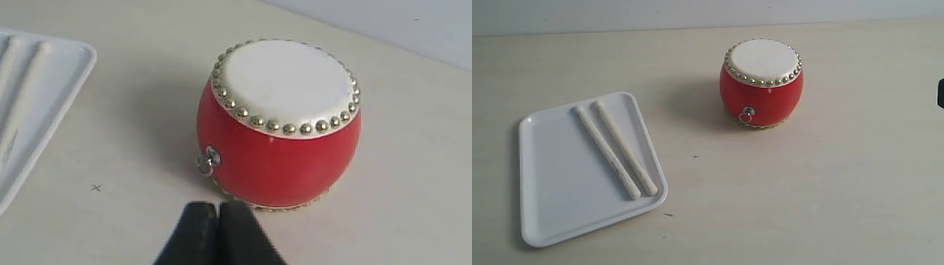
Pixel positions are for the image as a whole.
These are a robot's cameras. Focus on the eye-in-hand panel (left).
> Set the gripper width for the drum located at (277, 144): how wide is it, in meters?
0.131
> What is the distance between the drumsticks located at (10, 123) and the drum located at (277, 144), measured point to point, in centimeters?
25.9
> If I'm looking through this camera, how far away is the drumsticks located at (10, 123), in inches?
20.1
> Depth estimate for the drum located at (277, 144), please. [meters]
0.405
